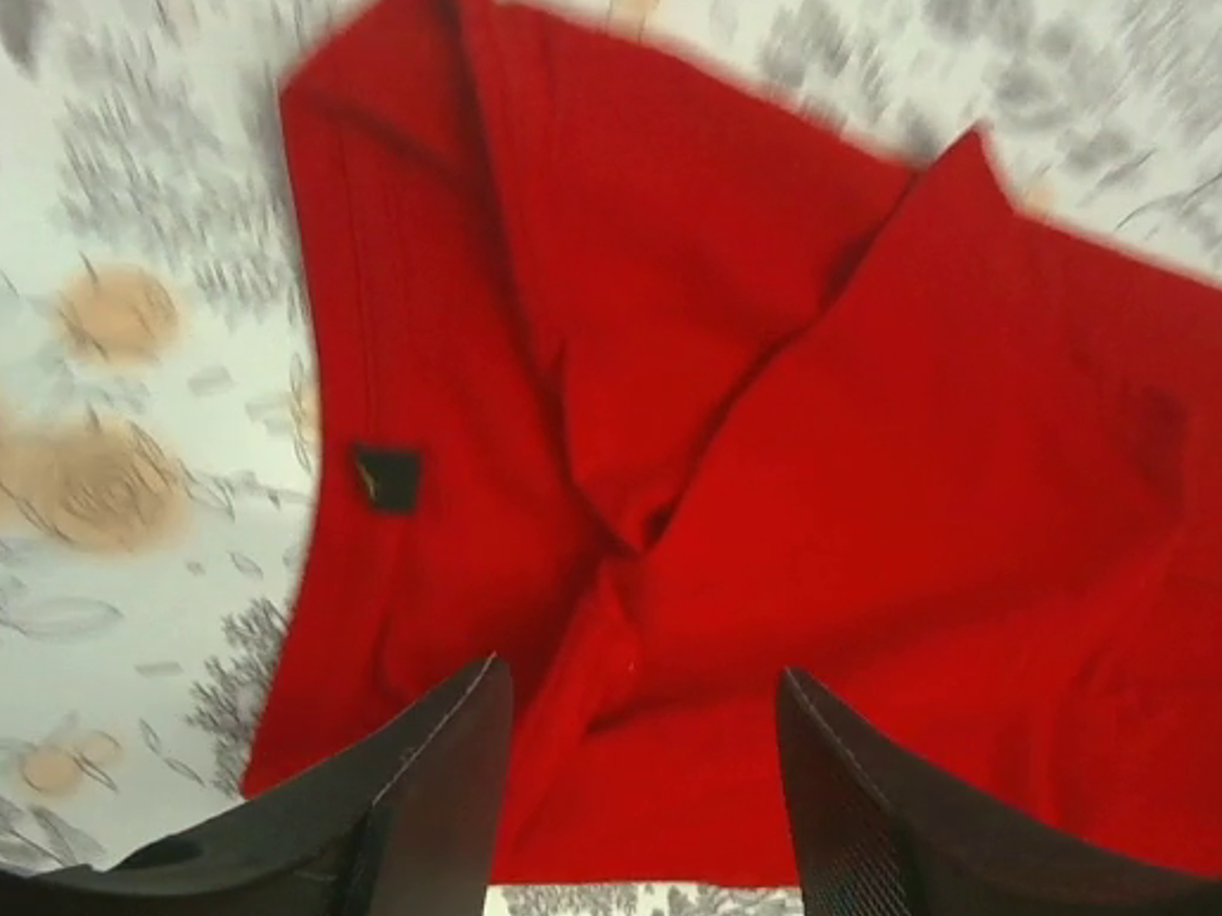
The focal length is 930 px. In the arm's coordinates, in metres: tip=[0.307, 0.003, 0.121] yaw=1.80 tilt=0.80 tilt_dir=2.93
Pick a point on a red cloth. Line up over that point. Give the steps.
Red cloth: pixel (753, 395)
Spot straight below the gripper: (485, 580)
Gap right in the picture ≈ 0.071 m
Gap up in the picture ≈ 0.047 m
Picture right, in the arm's axes = (cos(yaw), sin(yaw)) = (cos(1.80), sin(1.80)) = (-0.227, 0.974)
Picture up, in the arm's axes = (-sin(yaw), cos(yaw)) = (-0.974, -0.227)
Move = gap right × picture right + gap up × picture up = 0.071 × (-0.227, 0.974) + 0.047 × (-0.974, -0.227) = (-0.062, 0.058) m
Goal = tip + move = (0.307, 0.003) + (-0.062, 0.058) = (0.245, 0.061) m
Length of the move = √((-0.062)² + 0.058²) = 0.085 m
Lined up before the move (within 0.02 m)? 0.085 ≥ 0.02, so no
